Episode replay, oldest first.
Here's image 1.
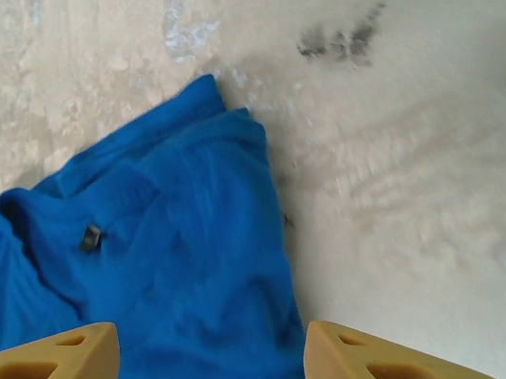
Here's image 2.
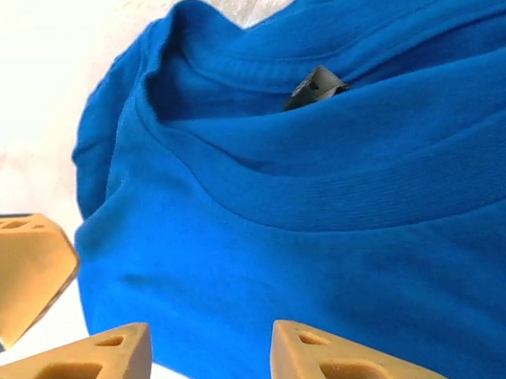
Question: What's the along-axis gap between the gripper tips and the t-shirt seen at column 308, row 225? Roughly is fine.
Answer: Measured along the approach axis, the fingertips are short of the t-shirt seen at column 308, row 225 by 3 cm.

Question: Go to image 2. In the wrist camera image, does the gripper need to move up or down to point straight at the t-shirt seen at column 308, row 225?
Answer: Going by the hand-eye camera, the hand must shift toward the t-shirt seen at column 308, row 225 up.

